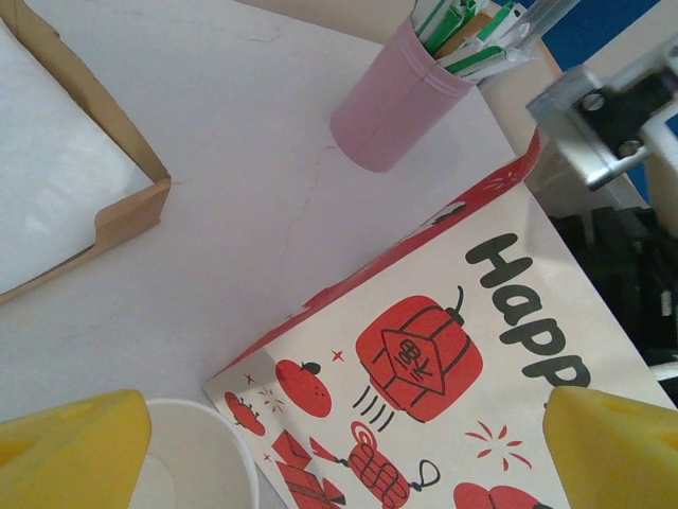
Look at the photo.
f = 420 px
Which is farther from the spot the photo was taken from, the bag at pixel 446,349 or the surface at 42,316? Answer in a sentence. Given the bag at pixel 446,349 and the surface at 42,316, the farther one from the lens is the surface at 42,316.
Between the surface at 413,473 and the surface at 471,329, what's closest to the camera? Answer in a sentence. Looking at the surface at 413,473 and the surface at 471,329, the camera sits closer to the surface at 471,329.
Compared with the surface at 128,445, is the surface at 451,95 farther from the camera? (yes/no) yes
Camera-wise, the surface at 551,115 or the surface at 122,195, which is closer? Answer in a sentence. When the surface at 551,115 and the surface at 122,195 are compared by distance to the camera, the closer is the surface at 551,115.
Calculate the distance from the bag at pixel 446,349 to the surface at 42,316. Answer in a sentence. Between the bag at pixel 446,349 and the surface at 42,316, the distance is 260 mm.
